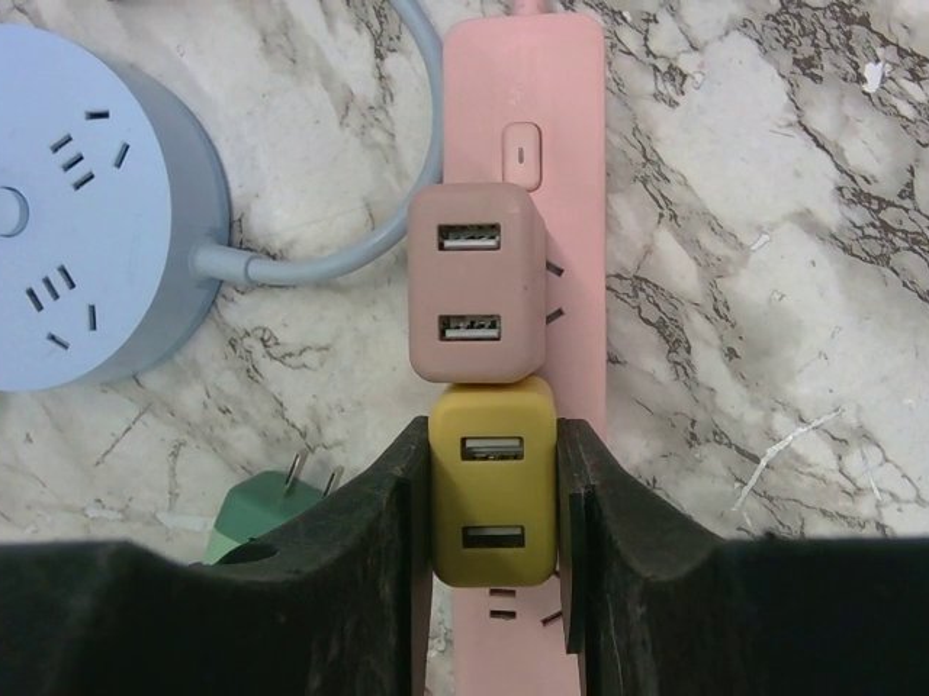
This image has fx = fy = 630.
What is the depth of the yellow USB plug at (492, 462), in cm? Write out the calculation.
Actual span ≈ 4.0 cm
Endpoints: (492, 386), (492, 586)
Apparent span = 586 - 386 = 200 px
Distance = focal length * actual span / apparent span = 630 * 4.0 / 200 = 12.6 cm
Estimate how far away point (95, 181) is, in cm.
18.0
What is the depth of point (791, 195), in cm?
18.7
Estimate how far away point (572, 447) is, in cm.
12.0
